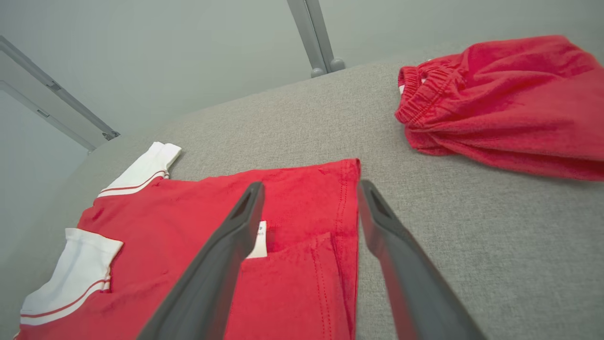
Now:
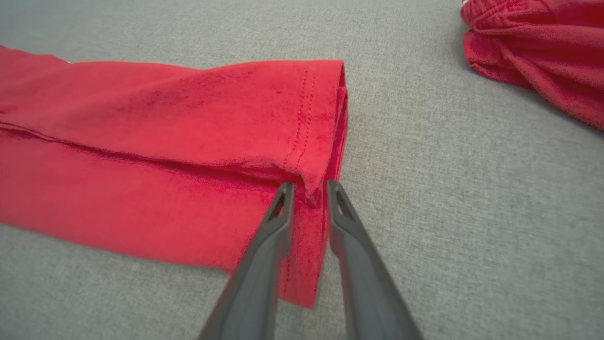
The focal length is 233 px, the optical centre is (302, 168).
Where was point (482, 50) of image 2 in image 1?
[420, 140]
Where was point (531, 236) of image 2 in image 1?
[497, 285]
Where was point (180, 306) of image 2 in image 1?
out of view
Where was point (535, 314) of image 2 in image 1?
out of view
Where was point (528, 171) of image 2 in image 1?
[482, 231]
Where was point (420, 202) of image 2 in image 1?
hidden
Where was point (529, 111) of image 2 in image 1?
[471, 176]
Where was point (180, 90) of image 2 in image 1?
hidden
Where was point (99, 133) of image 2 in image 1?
hidden
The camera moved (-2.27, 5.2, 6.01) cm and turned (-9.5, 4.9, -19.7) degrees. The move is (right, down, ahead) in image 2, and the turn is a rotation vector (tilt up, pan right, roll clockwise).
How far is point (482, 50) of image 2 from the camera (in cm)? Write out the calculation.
Same point in image 1: (420, 140)
Lens distortion: small
With the camera's turn undone = (420, 140) rotated by (9.5, -4.9, 19.7) degrees = (407, 140)
Parallax in y = 140 - 50 = 90 px
Pixels from centre = 140 - 168 = -28 px
Depth = (focal length * move down - pixels from centre * move ahead) / parallax = (233 * 5.2 - (-28) * 6.01) / 90 = (1211.6 - (-168.28)) / 90 = 1379.88 / 90 = 15.3 cm
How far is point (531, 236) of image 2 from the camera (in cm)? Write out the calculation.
Same point in image 1: (497, 285)
Lens distortion: too large to triangulate
Depth by eye ≈ 10.1 cm
